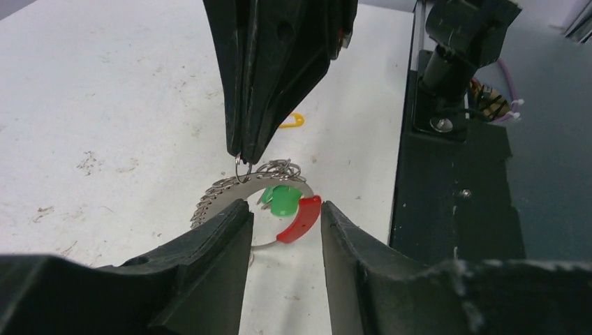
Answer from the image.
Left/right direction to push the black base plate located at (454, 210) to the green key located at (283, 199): left.
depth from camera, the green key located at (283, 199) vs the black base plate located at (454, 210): closer
